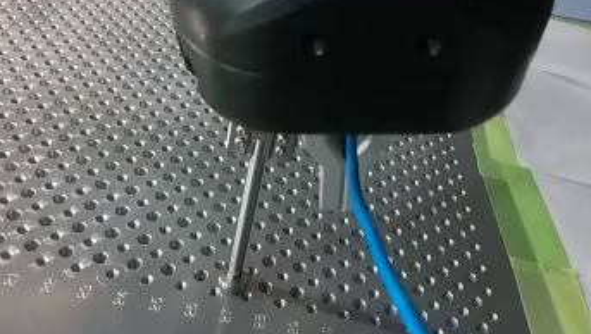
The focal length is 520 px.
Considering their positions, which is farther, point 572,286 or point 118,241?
point 572,286

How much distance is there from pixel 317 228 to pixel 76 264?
156mm

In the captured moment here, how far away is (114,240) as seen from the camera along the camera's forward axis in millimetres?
326

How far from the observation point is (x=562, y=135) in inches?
21.62

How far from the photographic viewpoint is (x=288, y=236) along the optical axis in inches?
14.03

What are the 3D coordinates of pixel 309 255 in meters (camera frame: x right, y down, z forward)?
(0.009, 0.059, 0.348)

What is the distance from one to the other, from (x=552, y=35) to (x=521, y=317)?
22.48 inches

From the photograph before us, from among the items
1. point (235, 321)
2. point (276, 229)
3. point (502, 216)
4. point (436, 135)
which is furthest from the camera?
point (436, 135)

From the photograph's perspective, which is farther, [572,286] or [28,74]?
[28,74]

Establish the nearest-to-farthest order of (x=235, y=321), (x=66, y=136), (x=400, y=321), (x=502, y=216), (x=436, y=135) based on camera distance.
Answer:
(x=235, y=321), (x=400, y=321), (x=66, y=136), (x=502, y=216), (x=436, y=135)

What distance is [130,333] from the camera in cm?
28.2

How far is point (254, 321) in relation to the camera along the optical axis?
11.91 inches

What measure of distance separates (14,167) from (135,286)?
13.1 cm

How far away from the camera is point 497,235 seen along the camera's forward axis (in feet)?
1.318

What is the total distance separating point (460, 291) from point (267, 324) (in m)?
0.136

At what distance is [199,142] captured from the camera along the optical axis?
16.26 inches

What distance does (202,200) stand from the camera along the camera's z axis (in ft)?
1.202

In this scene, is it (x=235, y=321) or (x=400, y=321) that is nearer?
(x=235, y=321)

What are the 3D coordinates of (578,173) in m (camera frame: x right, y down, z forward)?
(0.268, 0.006, 0.496)

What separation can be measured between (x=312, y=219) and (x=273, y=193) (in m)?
0.036

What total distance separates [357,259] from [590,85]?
19.46 inches

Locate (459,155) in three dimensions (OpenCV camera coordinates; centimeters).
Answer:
(14.8, -1.0, 47.3)

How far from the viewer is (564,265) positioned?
391 millimetres
